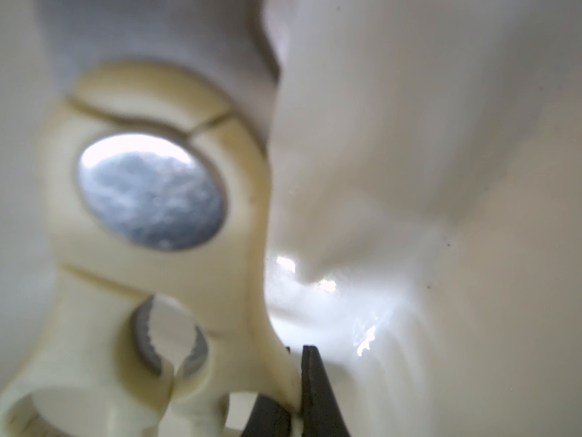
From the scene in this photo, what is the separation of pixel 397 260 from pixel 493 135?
58mm

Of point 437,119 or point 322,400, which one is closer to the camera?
point 322,400

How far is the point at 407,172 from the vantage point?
0.100m

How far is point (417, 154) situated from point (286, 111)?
53 millimetres

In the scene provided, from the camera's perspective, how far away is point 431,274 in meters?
0.113

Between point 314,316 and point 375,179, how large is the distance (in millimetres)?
71

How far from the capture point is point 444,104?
0.090 metres

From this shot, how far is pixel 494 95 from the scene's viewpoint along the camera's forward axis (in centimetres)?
8.8

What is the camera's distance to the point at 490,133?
0.092m

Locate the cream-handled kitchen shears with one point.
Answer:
(160, 284)

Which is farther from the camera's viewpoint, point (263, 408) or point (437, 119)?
point (437, 119)

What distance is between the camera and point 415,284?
0.379 feet

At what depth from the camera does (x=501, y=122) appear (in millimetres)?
90

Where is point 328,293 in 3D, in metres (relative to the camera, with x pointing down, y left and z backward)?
(0.035, -0.019, -0.122)

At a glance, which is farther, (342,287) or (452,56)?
(342,287)

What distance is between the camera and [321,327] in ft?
0.424

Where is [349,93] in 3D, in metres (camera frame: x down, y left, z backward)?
(-0.043, -0.022, -0.092)

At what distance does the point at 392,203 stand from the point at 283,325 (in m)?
0.080
